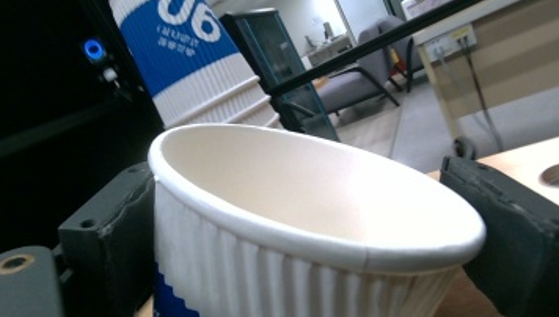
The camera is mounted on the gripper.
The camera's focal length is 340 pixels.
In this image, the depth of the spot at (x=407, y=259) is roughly 5 cm.
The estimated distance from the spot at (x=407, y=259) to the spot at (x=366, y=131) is 301 cm.
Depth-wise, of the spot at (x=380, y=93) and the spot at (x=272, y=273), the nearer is the spot at (x=272, y=273).
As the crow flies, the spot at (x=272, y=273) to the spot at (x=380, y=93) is 339 cm.
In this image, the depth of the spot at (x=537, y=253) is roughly 6 cm.
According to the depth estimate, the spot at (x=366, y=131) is 296 cm from the camera.
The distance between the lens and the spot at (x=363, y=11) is 456 cm.
